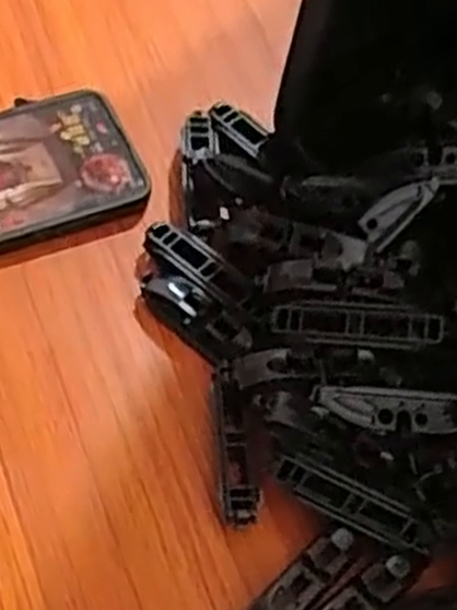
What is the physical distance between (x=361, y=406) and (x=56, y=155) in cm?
21.2

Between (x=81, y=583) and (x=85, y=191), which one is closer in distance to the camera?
(x=81, y=583)

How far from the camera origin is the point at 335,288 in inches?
15.88

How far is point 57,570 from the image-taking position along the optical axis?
0.350 m

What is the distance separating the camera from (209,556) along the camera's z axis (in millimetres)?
367

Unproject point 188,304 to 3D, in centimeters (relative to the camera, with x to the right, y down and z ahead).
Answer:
(-2.0, 0.1, 42.6)

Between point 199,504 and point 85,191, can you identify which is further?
point 85,191

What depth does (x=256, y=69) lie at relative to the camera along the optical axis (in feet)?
1.878

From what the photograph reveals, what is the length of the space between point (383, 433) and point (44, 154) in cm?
22.9

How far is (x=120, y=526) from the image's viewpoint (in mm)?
368

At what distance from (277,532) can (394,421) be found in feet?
0.229

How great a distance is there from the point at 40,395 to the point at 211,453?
3.35 inches

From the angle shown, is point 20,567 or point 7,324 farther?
point 7,324

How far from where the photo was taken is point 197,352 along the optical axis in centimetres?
42.0

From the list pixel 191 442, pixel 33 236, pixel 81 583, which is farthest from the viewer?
pixel 33 236

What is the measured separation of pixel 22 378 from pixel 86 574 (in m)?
0.102

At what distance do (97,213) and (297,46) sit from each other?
0.123m

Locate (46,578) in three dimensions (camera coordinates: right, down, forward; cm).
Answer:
(-7.6, 11.4, 34.6)

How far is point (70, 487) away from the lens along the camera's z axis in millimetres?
377

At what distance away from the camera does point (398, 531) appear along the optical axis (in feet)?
1.180

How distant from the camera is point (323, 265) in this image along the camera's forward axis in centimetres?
41.5

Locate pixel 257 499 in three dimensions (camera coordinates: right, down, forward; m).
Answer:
(0.013, 0.083, 0.369)

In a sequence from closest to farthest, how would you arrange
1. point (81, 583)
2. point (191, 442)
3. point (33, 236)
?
point (81, 583) → point (191, 442) → point (33, 236)
